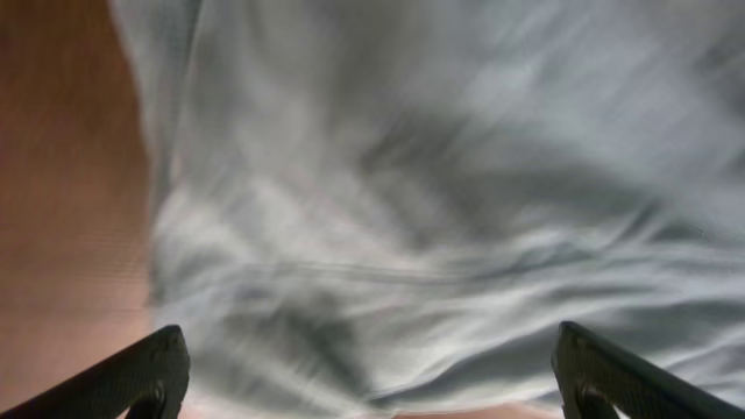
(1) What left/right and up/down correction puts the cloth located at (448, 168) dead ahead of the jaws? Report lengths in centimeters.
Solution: right: 2.2; up: 3.6
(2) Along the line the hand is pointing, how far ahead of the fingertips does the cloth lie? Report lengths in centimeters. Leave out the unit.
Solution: 2.9
